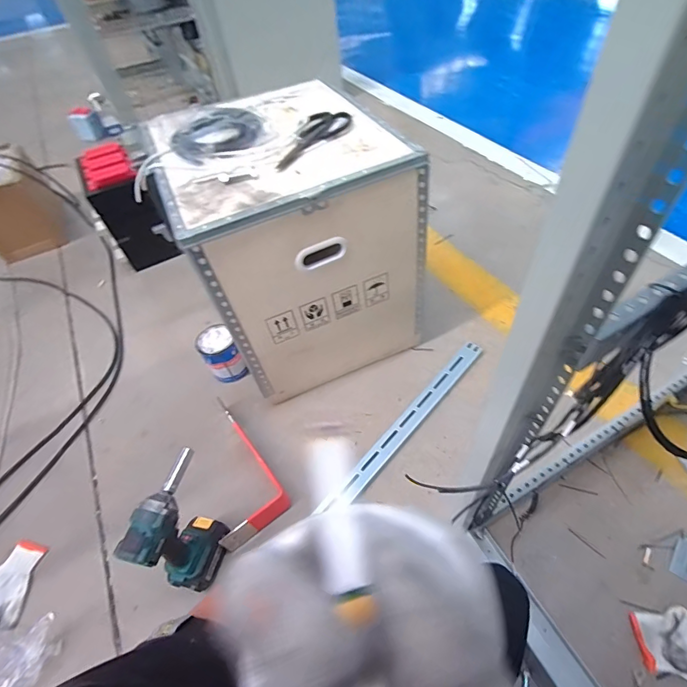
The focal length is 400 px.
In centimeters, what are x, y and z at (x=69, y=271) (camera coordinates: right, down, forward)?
(-102.0, -26.8, 156.9)

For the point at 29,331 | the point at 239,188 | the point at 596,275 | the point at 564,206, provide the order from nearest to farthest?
1. the point at 564,206
2. the point at 596,275
3. the point at 239,188
4. the point at 29,331

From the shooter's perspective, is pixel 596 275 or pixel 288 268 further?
pixel 288 268

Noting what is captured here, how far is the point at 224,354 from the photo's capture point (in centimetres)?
104.0

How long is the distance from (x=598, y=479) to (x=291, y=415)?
0.729 meters

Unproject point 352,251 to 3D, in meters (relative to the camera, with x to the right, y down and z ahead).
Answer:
(0.020, -0.180, 0.789)

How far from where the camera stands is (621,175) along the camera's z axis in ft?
0.649

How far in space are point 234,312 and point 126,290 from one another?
2.469 ft

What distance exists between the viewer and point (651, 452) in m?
0.858

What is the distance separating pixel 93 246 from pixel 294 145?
3.612 feet

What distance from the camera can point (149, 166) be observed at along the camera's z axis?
0.808 meters

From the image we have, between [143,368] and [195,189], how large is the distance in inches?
24.69

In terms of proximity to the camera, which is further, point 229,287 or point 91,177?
point 91,177

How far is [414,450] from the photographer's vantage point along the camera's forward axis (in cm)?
93.0

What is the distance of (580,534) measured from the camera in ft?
2.527

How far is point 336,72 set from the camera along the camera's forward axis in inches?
88.18

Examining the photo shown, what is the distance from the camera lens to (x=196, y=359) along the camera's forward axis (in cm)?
113.8

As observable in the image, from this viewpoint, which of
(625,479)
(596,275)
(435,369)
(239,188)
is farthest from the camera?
(435,369)

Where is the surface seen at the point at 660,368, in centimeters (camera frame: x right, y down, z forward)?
(88.3, 6.9, 105.7)

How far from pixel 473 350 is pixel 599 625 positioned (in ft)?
1.999

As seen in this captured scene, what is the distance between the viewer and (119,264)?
145.1cm

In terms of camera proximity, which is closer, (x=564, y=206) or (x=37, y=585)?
(x=564, y=206)

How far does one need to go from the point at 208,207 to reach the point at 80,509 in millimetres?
758
